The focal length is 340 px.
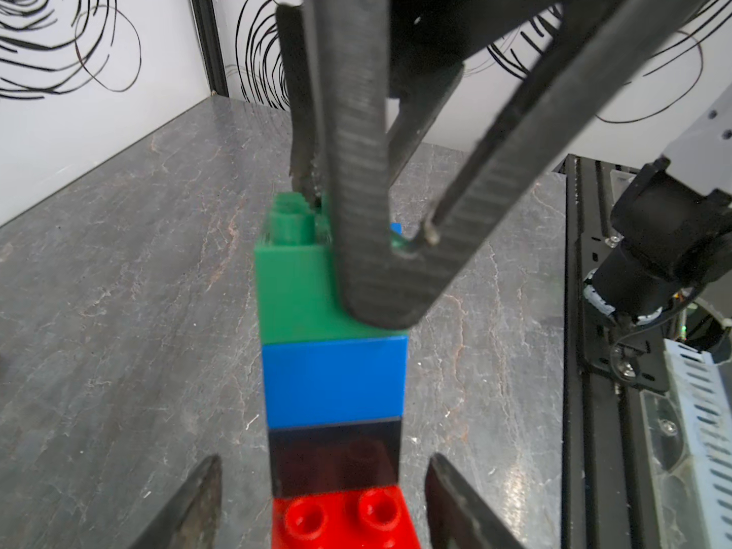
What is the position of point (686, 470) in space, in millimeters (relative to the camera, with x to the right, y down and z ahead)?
(250, 145, 305)

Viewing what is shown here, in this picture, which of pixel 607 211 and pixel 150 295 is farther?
pixel 607 211

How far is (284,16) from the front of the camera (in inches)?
4.45

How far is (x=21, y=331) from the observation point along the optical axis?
0.315m

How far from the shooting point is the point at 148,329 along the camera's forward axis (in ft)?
1.097

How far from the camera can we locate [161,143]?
22.75 inches

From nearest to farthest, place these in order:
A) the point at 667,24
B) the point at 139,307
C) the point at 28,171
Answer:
the point at 667,24 → the point at 139,307 → the point at 28,171

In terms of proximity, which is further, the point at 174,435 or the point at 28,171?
the point at 28,171

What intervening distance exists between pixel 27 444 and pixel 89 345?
9.2cm

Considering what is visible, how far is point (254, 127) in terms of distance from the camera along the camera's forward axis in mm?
639

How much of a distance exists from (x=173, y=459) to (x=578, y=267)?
1.565 feet

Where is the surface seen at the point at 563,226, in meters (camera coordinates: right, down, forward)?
(0.265, -0.061, 0.508)

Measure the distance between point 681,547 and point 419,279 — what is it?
0.343 meters

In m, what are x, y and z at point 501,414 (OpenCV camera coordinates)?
(0.117, 0.117, 0.322)

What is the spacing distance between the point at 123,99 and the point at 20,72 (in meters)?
0.156

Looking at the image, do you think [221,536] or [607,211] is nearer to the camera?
[221,536]

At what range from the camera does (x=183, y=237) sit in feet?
1.407

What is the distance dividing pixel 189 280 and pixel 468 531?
39.2 cm

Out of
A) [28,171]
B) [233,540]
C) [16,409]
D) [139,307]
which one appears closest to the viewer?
[233,540]

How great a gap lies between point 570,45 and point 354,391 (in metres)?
0.069

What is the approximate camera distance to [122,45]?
21.54 inches

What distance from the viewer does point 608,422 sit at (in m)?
0.329

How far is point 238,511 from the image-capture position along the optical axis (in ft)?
0.808
